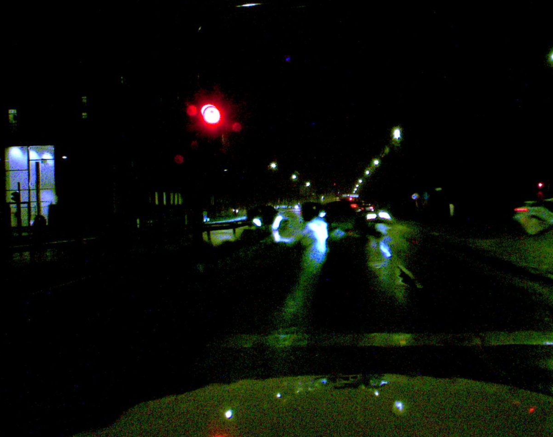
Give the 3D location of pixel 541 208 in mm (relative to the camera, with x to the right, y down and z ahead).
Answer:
(13840, -486, 21312)

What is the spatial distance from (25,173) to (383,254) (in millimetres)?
25895

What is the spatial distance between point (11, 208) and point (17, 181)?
19.8 feet

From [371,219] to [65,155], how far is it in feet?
114

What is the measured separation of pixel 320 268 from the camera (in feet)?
36.0

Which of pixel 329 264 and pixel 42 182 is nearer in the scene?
pixel 329 264

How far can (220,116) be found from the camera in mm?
9000

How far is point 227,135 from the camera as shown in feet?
29.9

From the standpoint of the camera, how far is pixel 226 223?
1877cm

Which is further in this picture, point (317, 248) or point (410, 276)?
point (317, 248)

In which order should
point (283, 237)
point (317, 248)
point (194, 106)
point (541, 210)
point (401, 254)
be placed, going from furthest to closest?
point (541, 210) > point (283, 237) > point (317, 248) > point (401, 254) > point (194, 106)

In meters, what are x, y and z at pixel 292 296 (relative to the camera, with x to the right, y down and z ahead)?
(0.34, 1.33, 7.79)

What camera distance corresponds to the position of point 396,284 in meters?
8.40

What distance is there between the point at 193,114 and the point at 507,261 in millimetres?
8454

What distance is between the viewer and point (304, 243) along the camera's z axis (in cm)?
1853

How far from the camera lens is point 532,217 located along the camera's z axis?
21.6 metres

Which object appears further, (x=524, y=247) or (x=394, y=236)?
(x=394, y=236)

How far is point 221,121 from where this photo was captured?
907 cm

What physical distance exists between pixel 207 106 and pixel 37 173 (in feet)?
85.2

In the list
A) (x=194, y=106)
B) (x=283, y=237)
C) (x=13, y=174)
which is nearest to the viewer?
(x=194, y=106)

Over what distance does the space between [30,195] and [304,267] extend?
2546cm

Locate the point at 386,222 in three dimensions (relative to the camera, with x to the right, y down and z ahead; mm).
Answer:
(5751, 217, 22212)

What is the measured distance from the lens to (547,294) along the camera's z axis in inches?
271
